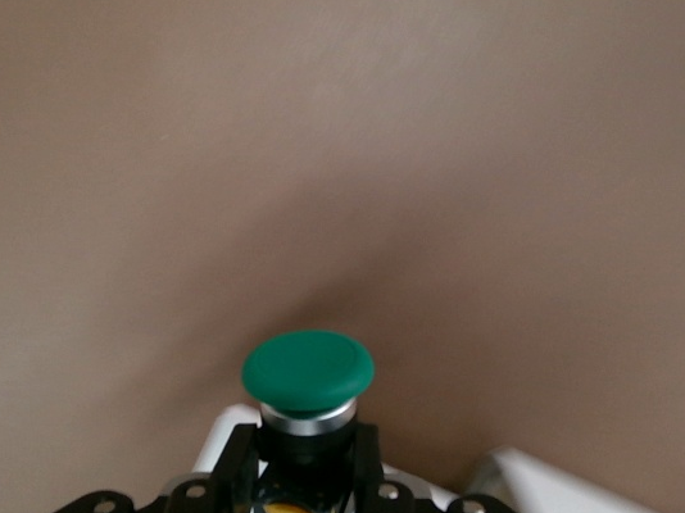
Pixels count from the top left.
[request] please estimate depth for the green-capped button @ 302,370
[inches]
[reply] 5.6 in
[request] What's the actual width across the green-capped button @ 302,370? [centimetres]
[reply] 3.8 cm
